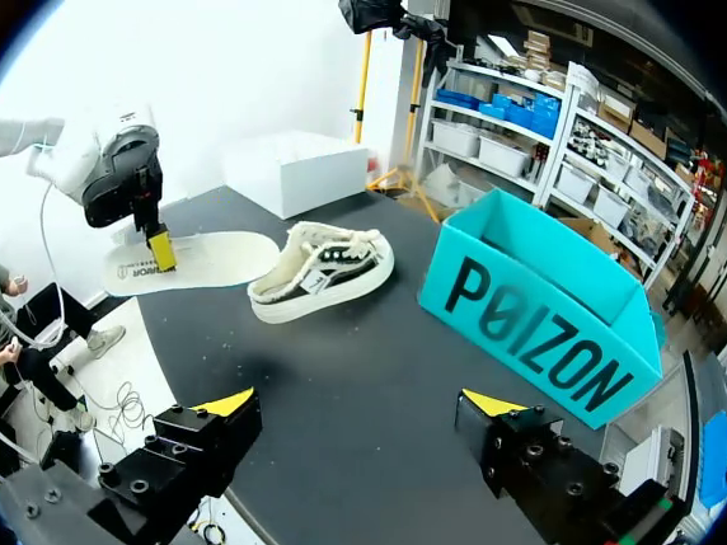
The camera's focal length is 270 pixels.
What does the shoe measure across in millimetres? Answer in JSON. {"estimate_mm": 140}
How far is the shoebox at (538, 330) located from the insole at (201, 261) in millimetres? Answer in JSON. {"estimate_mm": 428}
